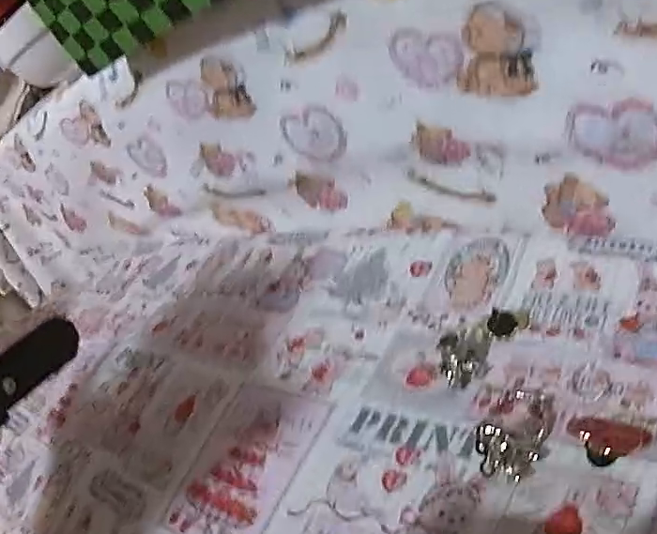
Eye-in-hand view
How far does the spot at (80, 499) lie from the point of view of this shot in millimeters? Roughly is fine. Number only.
245

What's the z-distance of the spot at (289, 336) from the camera in millimeters? Roughly is fine. Number only.
256

Where along the depth axis is the spot at (442, 482), counting from the camera in millimeters? Roughly is fine. Number only.
164

Which is the far one, the spot at (487, 38) or the spot at (583, 468)?
spot at (487, 38)

Range to the spot at (472, 169) in millimeters? Roughly is fine. Number only.
227

Depth reading at the spot at (403, 508) in millimeters? Roughly is fine. Number only.
164

Give an estimate of the distance between the spot at (487, 38) and the spot at (472, 169). Use millimeters. Roughly is fine. Number only.
62

